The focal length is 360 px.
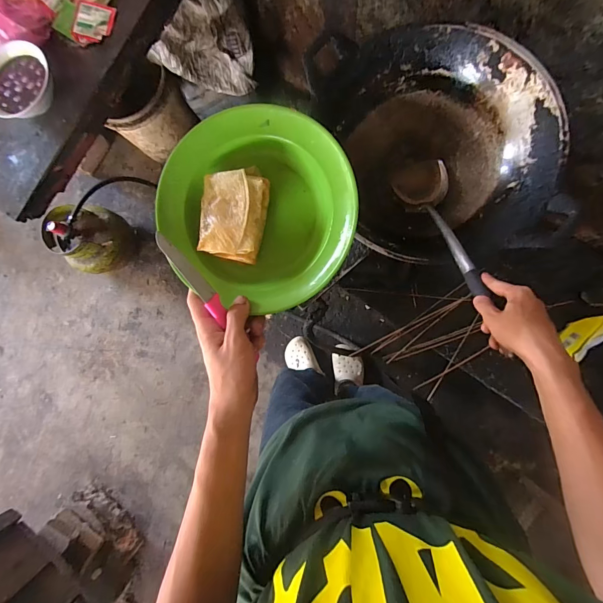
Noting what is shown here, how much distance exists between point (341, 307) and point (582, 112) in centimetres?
92.5

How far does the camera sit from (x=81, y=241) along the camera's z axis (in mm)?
1353

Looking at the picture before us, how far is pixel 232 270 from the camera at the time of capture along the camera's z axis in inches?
16.20

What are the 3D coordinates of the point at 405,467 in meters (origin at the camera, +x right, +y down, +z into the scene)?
(0.113, 0.181, 0.398)

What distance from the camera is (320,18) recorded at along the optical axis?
3.760ft

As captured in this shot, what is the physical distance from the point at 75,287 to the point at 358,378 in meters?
1.380

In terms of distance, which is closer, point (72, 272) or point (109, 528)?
point (109, 528)

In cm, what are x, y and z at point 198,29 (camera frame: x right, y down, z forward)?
(-34.5, -90.3, 115.7)

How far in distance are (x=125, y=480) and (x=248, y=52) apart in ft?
5.878

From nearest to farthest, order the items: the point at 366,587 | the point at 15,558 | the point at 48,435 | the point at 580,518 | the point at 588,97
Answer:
the point at 366,587 → the point at 580,518 → the point at 588,97 → the point at 15,558 → the point at 48,435

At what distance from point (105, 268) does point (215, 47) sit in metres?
0.948

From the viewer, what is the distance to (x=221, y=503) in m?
0.347

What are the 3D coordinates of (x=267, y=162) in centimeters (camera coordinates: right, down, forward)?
(-3.9, -15.8, 40.2)

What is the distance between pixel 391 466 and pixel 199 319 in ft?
0.873

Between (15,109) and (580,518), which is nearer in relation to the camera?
(580,518)

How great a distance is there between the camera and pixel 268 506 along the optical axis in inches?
17.30

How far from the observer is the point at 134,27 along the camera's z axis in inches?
31.40

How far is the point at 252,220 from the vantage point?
0.371m

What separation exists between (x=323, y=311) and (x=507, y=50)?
24.33 inches

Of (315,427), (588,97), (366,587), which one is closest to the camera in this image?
(366,587)

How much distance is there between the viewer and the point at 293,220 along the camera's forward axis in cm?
40.8

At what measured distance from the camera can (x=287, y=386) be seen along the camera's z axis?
2.710 feet

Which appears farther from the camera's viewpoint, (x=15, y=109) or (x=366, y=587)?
(x=15, y=109)
